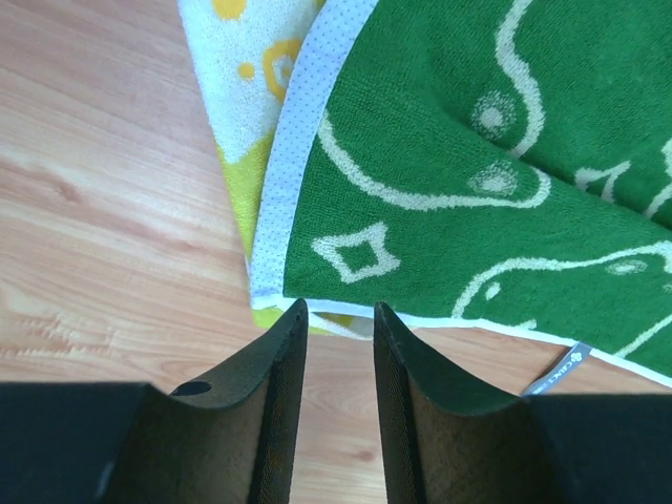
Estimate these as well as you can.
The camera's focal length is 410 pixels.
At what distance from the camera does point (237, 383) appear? 76 millimetres
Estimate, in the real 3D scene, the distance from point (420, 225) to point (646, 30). 127 millimetres
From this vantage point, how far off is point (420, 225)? 204 millimetres
